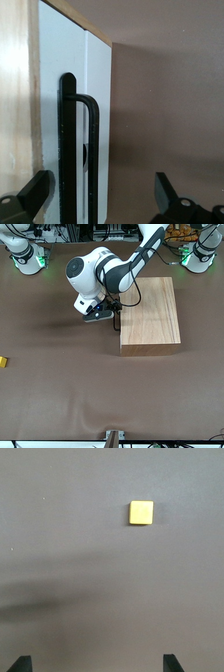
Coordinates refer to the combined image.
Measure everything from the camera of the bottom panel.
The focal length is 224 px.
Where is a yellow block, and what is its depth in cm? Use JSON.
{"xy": [141, 512], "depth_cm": 51.3}
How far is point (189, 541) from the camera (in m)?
0.564
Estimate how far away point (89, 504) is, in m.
0.547
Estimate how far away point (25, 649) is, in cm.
65.0
